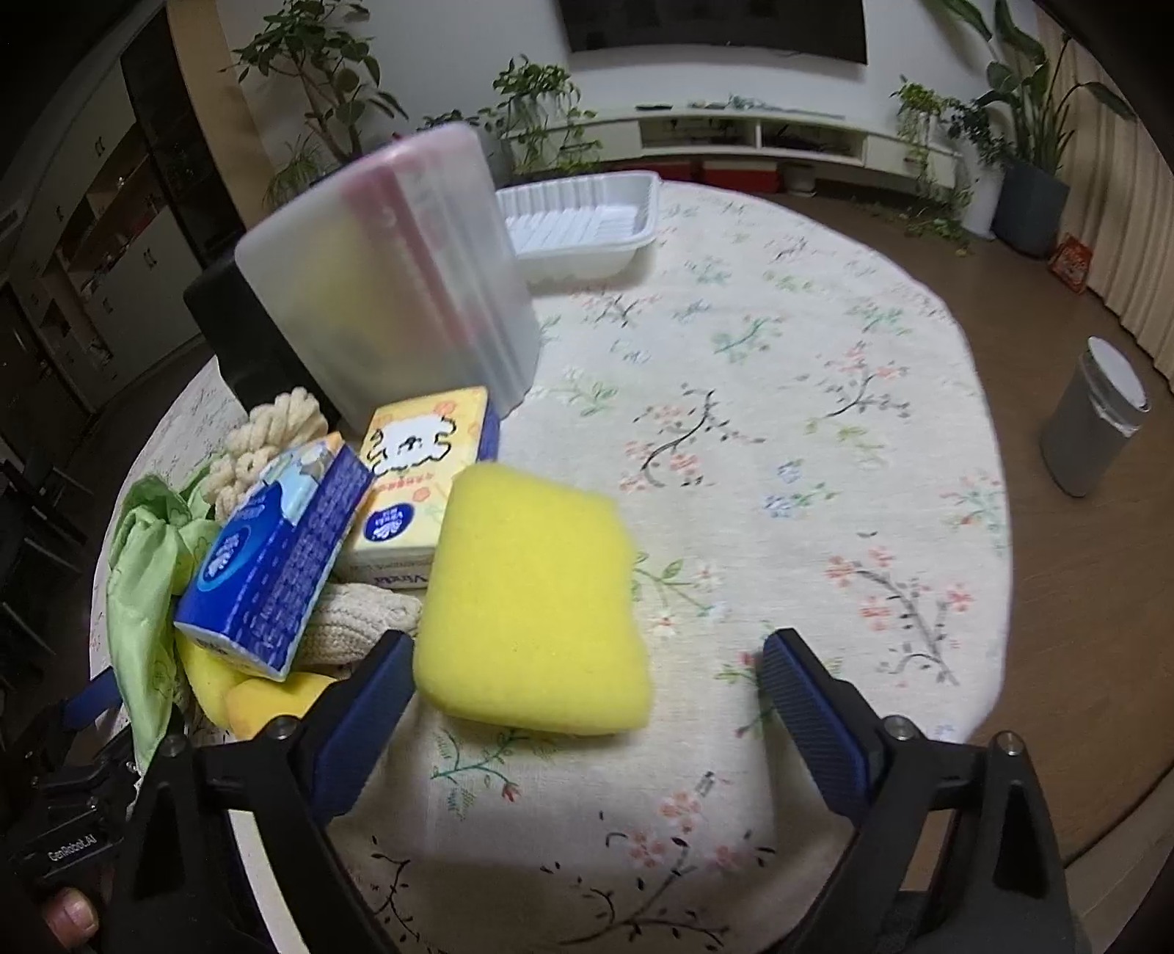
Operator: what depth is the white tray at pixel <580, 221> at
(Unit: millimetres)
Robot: 335
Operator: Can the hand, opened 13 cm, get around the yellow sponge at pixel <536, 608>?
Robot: Yes.
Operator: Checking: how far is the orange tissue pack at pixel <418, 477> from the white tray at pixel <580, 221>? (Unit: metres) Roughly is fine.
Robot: 0.31
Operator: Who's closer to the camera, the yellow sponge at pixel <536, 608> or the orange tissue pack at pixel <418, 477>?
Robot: yellow sponge
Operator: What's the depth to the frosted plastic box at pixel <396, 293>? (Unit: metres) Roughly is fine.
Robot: 0.14
